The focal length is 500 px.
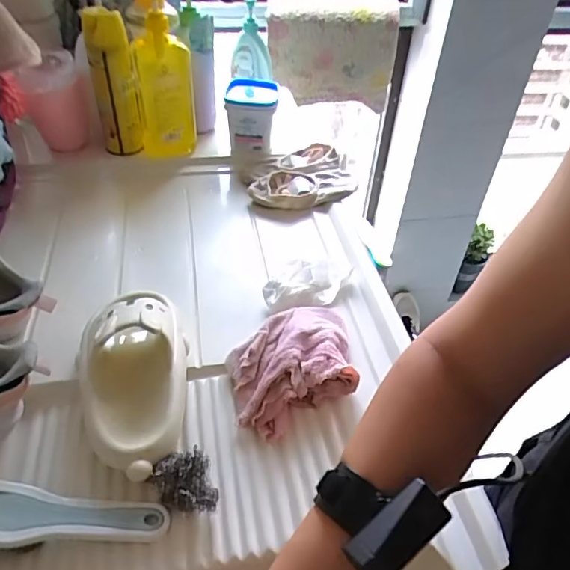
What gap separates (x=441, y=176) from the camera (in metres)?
1.308

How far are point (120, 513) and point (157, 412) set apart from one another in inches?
3.58

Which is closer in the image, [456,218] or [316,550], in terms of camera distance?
[316,550]

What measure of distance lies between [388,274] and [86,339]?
1.117 metres

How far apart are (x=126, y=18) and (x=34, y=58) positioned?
0.396 m

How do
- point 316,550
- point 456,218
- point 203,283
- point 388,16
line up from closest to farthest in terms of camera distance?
point 316,550 → point 203,283 → point 388,16 → point 456,218

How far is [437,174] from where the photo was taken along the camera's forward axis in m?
1.295

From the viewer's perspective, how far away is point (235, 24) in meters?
1.012

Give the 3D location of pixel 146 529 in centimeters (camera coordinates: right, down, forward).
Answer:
(-12.1, 21.4, 43.4)

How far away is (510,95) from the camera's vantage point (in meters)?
1.195

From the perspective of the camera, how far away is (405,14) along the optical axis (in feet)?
3.596

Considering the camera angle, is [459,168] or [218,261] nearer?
[218,261]

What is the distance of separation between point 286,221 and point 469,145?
0.710 meters

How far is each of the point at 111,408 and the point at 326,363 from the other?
0.216 metres

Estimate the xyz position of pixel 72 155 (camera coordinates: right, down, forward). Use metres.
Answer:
(-0.348, -0.213, 0.815)

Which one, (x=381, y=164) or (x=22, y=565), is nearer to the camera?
(x=22, y=565)

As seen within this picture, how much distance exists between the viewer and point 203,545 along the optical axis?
43.1cm

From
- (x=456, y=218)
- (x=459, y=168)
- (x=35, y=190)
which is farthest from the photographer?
(x=456, y=218)

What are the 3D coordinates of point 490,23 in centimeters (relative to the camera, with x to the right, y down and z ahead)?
(42.9, -54.6, 103.9)

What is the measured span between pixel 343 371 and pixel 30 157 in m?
0.718

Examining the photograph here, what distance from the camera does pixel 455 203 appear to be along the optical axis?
1.400m

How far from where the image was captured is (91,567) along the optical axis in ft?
1.373

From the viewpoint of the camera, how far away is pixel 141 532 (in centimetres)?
43.3
